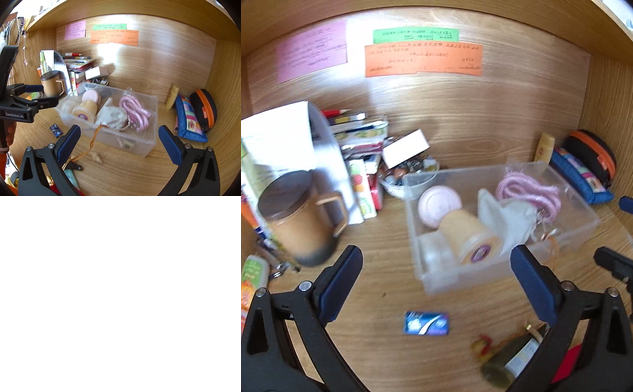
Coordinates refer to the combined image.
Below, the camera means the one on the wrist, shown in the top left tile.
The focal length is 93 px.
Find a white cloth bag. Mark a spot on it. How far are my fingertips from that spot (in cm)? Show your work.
Where the fingertips would meet: pixel (119, 126), depth ≈ 12.9 cm
White cloth bag: pixel (113, 116), depth ≈ 22.3 cm
Ahead = object depth - fingertip depth = 22.3 - 12.9 = 9.4 cm
Right of the fingertips ≈ -1.5 cm
Down from the fingertips ≈ 0.2 cm
Distance = √(ahead² + right² + down²) = √(9.4² + (-1.5)² + 0.2²) = 9.5 cm
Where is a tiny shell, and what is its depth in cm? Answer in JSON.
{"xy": [96, 157], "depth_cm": 17.4}
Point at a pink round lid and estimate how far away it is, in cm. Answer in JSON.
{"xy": [91, 95], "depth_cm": 29.2}
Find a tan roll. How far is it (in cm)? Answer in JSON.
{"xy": [85, 111], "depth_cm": 21.6}
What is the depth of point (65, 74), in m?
0.323
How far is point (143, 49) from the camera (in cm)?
29.9
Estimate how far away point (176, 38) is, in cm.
22.6
